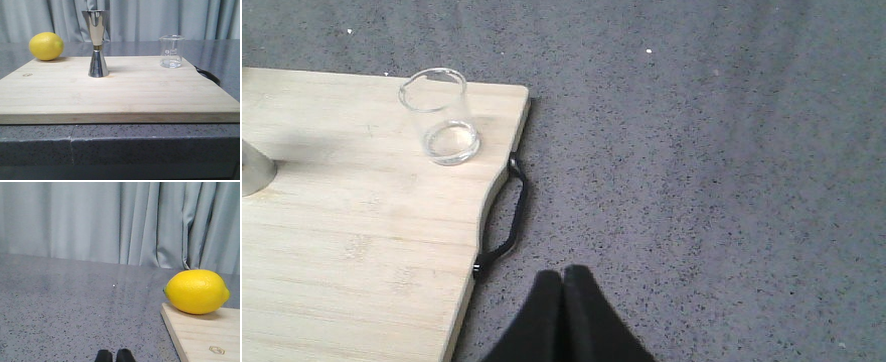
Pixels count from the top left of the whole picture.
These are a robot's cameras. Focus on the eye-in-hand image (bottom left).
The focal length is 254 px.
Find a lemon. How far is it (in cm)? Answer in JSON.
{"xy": [196, 292], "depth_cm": 35.6}
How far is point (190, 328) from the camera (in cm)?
34.3
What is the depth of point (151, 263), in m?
0.73
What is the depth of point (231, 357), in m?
0.29
